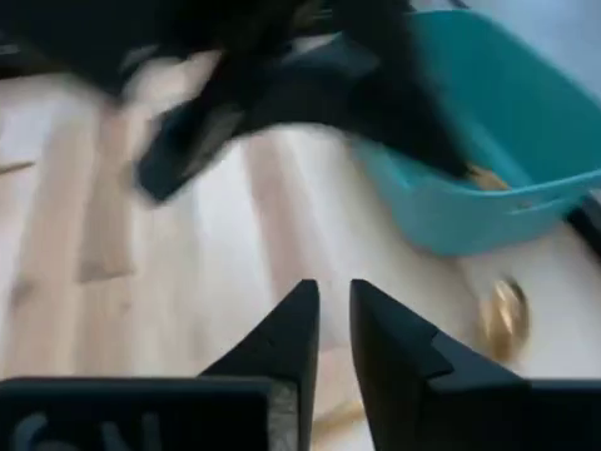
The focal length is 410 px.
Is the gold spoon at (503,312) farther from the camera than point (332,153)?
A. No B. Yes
A.
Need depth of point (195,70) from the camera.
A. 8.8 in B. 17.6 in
B.
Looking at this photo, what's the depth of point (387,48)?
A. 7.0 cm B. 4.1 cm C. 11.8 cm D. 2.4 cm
C.
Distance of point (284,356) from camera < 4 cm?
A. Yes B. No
B.
